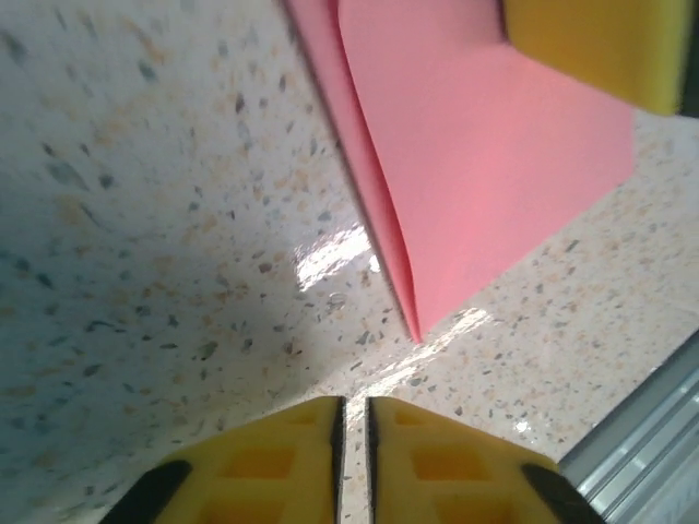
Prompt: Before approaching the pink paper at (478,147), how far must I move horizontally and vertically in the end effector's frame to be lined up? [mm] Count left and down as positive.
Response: (-30, -50)

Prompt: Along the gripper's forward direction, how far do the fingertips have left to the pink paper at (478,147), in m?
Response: 0.041

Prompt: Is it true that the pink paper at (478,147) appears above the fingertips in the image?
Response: yes

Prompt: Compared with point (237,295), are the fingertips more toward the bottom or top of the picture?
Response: bottom

